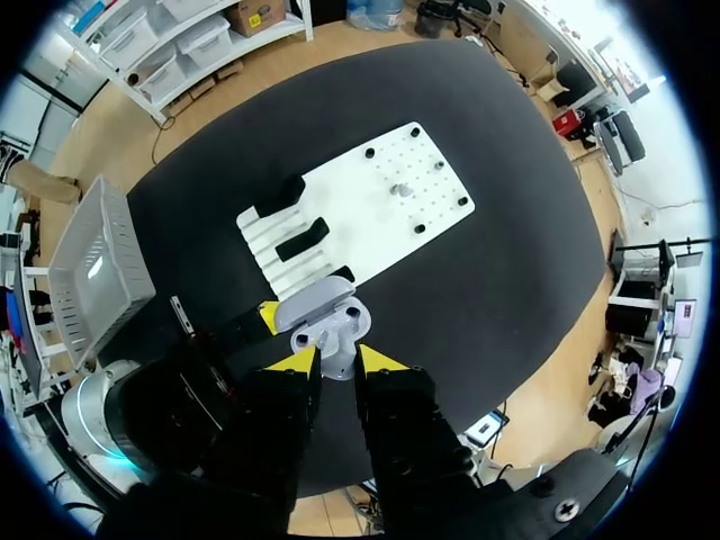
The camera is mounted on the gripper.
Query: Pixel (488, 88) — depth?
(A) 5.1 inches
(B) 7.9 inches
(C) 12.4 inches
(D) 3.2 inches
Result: (C) 12.4 inches
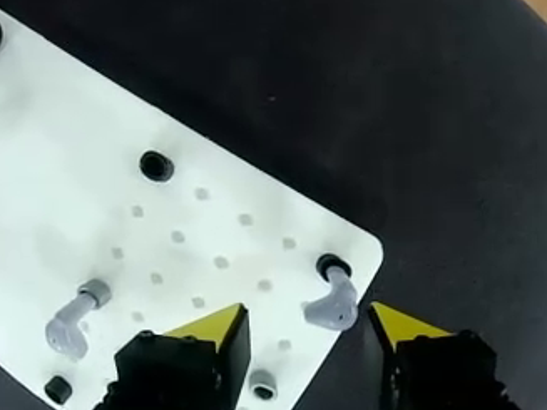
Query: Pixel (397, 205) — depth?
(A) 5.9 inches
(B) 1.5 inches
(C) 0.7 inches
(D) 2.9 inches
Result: (A) 5.9 inches
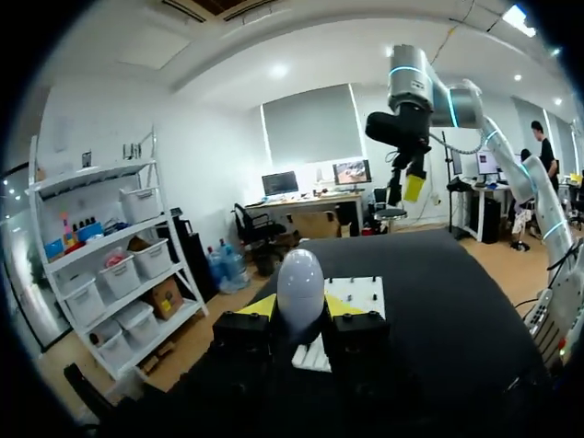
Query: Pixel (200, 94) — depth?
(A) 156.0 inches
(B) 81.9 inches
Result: (B) 81.9 inches
